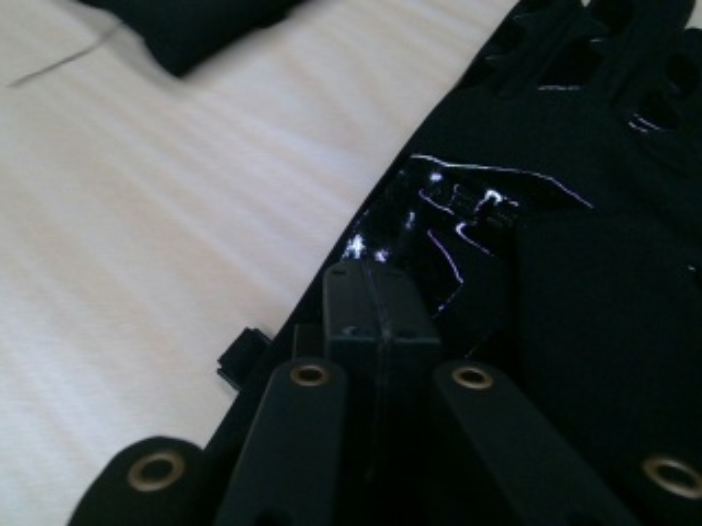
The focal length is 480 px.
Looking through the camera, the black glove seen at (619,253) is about 11.5 centimeters away.
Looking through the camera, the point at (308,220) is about 13.1 centimeters away.
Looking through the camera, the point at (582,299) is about 10.8 centimeters away.
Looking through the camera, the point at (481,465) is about 5.4 centimeters away.
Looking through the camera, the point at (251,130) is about 14.2 centimeters away.
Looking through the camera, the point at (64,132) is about 13.9 centimeters away.
